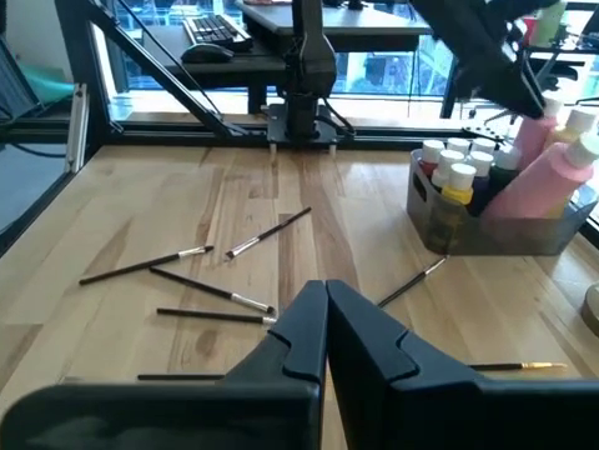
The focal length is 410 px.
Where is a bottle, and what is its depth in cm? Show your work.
Position in the image: (547, 183)
Endpoints: (531, 165), (562, 201)
Size in pixels = sqrt((562 - 531)^2 + (201 - 165)^2) = 48 px
Actual size: about 5.1 cm
Distance from the camera = focal length * actual size / size in pixels = 410 * 5.1 / 48 = 43.6 cm
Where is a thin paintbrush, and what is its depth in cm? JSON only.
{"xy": [191, 283], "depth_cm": 42.7}
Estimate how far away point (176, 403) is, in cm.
3.5
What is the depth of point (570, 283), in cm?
45.5
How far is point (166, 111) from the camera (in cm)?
81.9
